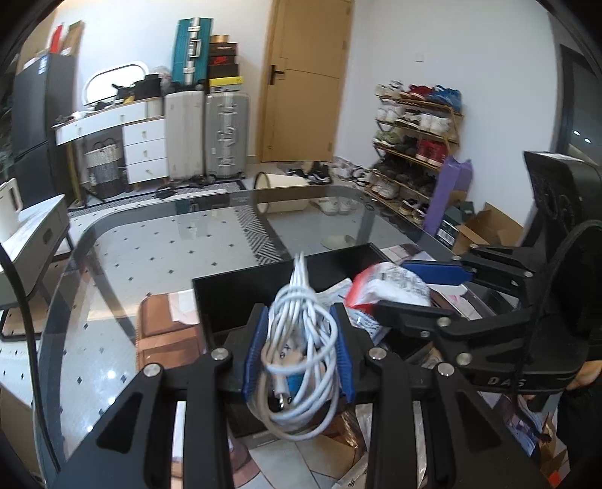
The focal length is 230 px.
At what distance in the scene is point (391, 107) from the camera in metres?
1.394

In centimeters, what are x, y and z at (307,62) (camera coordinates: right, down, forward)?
(7.4, -191.8, 178.9)

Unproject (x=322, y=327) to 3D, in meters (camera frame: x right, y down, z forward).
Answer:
(0.011, 0.039, 0.114)

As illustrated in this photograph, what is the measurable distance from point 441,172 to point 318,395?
1515 millimetres

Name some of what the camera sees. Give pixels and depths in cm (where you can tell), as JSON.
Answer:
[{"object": "coiled white cable", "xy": [301, 324]}, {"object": "black open box", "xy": [241, 286], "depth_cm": 18.1}, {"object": "glass table", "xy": [169, 245]}, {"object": "brown wallet-like case", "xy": [166, 331], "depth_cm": 19.4}]

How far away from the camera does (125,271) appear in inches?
9.94

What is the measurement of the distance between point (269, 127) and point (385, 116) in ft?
3.871

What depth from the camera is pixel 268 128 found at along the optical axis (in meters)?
2.103

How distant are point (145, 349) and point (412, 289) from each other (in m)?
0.237

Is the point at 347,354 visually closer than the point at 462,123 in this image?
Yes

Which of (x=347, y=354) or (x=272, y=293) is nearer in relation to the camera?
(x=347, y=354)

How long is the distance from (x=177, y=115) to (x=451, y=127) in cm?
189.3

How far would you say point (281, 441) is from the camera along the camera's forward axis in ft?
0.425

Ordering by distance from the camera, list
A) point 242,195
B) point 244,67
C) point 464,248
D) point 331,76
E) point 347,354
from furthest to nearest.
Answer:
point 331,76 → point 244,67 → point 464,248 → point 242,195 → point 347,354

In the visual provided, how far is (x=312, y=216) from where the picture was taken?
44.9 centimetres

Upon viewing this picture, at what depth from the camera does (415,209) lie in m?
1.498

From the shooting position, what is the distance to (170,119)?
128.4cm

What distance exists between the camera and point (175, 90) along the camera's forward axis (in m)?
1.231
